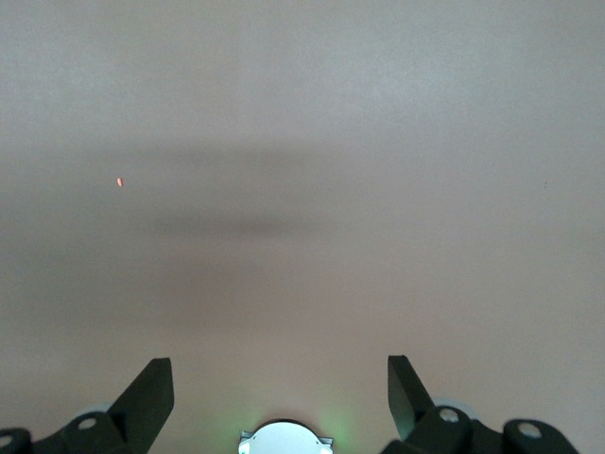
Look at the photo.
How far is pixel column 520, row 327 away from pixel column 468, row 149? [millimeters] 332
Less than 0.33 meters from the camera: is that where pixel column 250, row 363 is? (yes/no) no
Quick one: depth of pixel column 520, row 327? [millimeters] 636
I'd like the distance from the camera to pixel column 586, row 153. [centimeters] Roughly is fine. 54
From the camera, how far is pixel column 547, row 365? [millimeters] 656
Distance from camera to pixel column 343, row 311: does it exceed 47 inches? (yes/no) no
